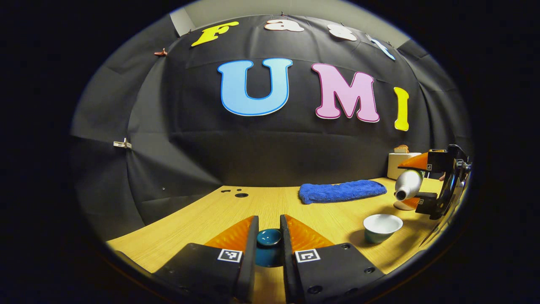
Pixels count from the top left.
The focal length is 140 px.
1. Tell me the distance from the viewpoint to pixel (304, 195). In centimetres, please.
Depth: 44.7 centimetres.
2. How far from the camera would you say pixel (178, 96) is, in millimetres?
Estimated at 499 millimetres.
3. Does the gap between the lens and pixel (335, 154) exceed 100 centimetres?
No
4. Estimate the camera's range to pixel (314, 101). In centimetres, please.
Depth: 51.6 centimetres.
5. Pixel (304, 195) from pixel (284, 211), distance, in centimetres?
Straight line: 11.8 centimetres.
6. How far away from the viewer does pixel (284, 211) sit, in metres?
I'd say 0.364 metres.
